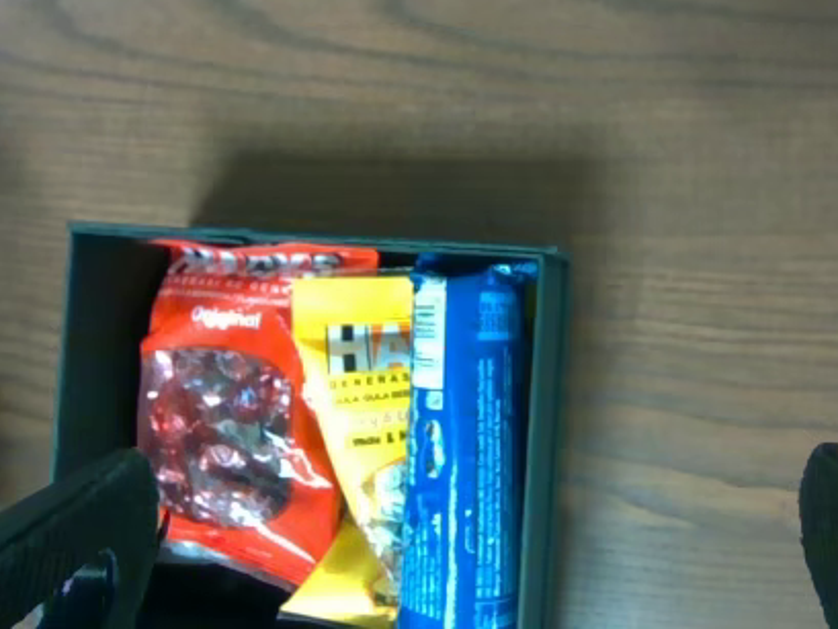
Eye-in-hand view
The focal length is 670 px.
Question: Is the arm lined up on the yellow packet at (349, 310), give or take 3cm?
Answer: no

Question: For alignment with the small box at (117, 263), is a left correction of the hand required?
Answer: yes

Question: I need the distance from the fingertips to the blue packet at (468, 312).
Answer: about 14.9cm

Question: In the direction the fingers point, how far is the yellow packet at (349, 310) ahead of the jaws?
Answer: about 17.1cm

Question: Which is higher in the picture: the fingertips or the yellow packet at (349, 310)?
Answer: the yellow packet at (349, 310)

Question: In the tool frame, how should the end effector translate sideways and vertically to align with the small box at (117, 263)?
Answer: left 15.5cm and down 5.1cm

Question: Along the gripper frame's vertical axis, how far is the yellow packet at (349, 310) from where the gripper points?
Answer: down 6.4cm

